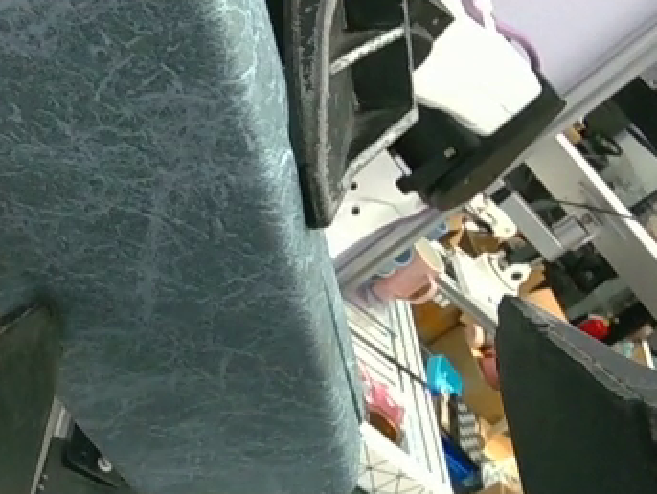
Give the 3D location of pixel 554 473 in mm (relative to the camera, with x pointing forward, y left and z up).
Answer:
(121, -35, -35)

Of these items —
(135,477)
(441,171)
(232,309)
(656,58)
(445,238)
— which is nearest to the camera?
(232,309)

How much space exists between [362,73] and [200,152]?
95mm

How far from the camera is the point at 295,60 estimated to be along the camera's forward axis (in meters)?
0.15

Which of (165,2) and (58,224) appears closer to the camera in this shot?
(165,2)

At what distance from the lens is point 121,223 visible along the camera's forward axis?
0.13 meters

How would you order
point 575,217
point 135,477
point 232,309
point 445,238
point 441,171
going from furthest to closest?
1. point 445,238
2. point 575,217
3. point 441,171
4. point 135,477
5. point 232,309

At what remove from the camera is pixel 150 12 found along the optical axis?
0.321ft

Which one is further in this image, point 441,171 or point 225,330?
point 441,171

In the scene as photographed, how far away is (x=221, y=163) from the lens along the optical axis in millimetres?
117

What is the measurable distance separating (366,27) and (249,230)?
8.9 cm

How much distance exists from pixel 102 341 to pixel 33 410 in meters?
0.02

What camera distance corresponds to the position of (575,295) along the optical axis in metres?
4.24

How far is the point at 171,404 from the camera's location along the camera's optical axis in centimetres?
17.2

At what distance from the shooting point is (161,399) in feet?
0.56

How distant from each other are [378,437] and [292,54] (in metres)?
0.73

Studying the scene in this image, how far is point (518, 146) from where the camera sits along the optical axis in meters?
0.56

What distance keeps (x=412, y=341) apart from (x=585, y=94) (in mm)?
565

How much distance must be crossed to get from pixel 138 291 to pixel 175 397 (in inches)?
1.50

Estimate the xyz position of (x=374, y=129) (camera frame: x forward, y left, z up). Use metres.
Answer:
(0.189, -0.011, 0.030)

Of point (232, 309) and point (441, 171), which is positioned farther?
point (441, 171)

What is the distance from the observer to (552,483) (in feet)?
0.40

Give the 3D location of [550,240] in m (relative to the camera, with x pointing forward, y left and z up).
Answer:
(1.078, -0.309, 0.011)
